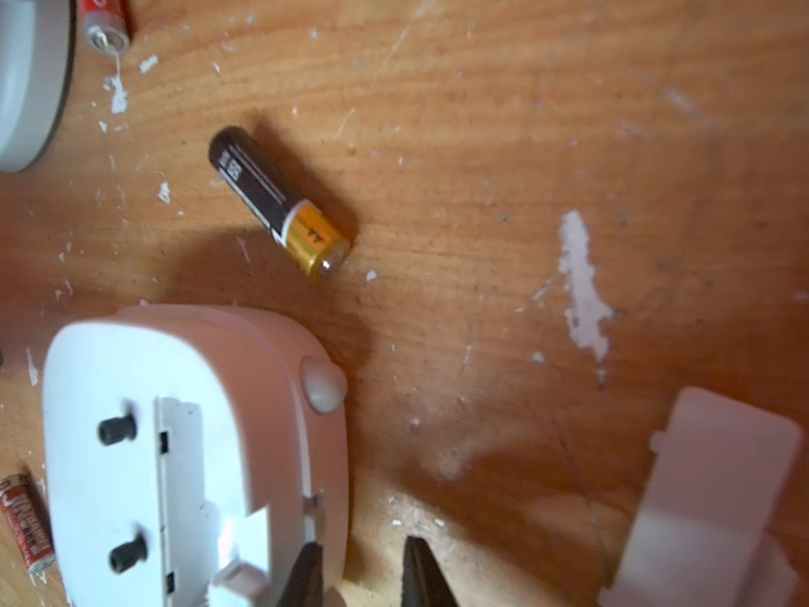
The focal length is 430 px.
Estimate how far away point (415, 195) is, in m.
0.104
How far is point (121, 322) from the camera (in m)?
0.108
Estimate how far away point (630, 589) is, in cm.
8.7
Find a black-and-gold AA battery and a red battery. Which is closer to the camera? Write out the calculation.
Black-and-gold AA battery: pixel (300, 229), depth ≈ 10.7 cm
Red battery: pixel (13, 495), depth ≈ 22.3 cm
Depths: 10.7 < 22.3
Closer: black-and-gold AA battery
